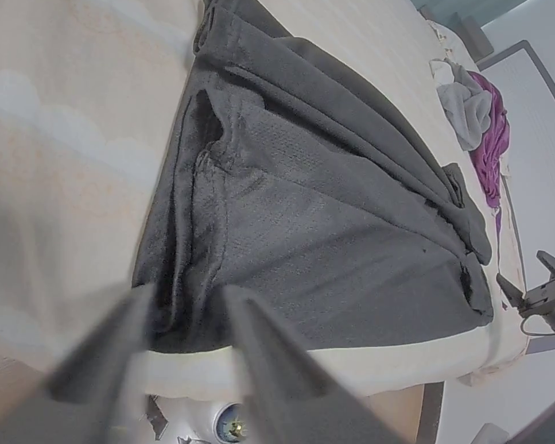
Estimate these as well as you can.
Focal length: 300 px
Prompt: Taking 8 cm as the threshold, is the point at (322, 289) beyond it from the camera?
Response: Yep

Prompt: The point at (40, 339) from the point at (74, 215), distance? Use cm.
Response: Approx. 4.6 cm

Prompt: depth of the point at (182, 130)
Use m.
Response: Approx. 0.121 m

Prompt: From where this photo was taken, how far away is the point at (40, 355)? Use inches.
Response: Approx. 3.3 in

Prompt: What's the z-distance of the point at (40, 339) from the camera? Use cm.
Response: Approx. 8.2 cm

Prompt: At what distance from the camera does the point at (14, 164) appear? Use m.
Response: Approx. 0.072 m

